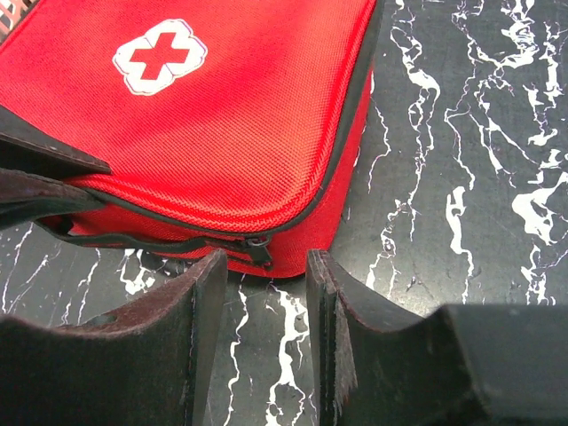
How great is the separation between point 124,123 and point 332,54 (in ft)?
0.398

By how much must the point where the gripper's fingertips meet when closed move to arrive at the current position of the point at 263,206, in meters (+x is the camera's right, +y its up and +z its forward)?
(-0.001, 0.021, 0.002)

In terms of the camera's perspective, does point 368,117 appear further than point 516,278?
Yes

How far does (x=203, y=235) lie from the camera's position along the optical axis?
0.574 ft

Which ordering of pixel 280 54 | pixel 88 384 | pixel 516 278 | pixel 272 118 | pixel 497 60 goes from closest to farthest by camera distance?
pixel 88 384 → pixel 272 118 → pixel 280 54 → pixel 516 278 → pixel 497 60

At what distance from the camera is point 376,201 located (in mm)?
270

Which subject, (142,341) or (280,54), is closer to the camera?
(142,341)

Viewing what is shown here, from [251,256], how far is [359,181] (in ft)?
0.432

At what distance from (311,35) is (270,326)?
7.51 inches

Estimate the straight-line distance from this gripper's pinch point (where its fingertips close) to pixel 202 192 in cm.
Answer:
4.2

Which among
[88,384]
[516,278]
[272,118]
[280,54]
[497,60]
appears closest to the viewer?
[88,384]

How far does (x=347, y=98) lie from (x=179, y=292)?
132 millimetres

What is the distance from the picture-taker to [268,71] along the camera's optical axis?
19.1cm

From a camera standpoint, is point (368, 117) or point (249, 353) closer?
point (249, 353)

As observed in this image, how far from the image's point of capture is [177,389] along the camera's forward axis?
79 mm

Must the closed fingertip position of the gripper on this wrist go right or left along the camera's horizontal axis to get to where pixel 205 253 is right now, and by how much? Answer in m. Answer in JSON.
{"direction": "left", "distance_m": 0.037}

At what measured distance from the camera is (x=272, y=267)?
20.8 centimetres

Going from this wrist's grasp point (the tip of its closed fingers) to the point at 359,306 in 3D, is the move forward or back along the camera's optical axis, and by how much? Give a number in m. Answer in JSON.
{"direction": "back", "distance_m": 0.067}

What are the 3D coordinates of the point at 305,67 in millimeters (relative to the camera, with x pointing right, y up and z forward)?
(11, 80, 187)

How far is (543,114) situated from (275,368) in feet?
0.928

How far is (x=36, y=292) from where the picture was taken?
28.9cm

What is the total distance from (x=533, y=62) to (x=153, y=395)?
364mm

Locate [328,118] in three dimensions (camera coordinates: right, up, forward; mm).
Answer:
(22, 48, 170)

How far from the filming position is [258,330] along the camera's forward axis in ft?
0.821

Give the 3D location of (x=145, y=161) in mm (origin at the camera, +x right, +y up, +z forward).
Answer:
(-71, 28, 176)

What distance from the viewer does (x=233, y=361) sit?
0.245 meters

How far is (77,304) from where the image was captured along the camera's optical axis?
0.914ft
